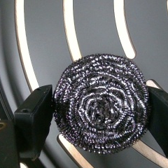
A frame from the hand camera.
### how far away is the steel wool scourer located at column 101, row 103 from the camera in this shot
6.9 cm

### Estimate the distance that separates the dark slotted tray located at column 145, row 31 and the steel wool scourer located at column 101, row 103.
8.1 cm

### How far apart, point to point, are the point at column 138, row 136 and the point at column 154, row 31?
8.6 cm

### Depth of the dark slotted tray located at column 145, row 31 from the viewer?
11.9 cm

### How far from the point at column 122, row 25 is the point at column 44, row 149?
11.7 cm

